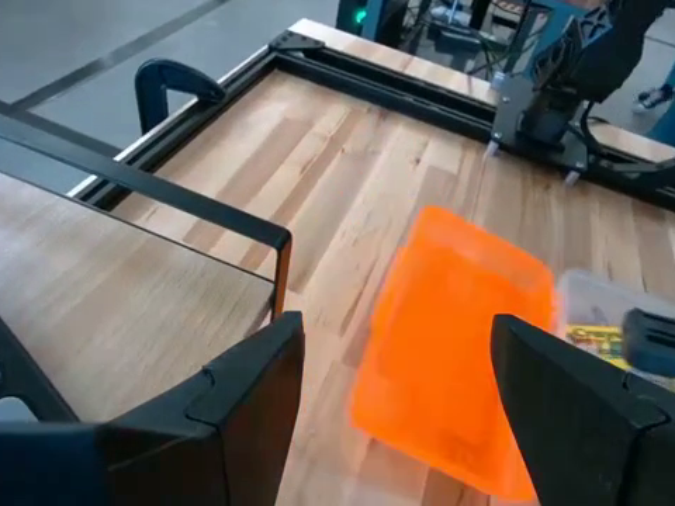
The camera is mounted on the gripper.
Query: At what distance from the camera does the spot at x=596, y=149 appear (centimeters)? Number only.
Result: 56.9
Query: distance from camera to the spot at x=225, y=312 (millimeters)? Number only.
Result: 185
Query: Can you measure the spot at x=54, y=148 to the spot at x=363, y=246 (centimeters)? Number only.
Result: 28.0
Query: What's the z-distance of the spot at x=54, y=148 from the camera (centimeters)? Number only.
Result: 19.1
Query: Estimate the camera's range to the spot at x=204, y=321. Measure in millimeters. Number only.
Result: 181
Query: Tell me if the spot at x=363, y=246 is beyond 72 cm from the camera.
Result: No
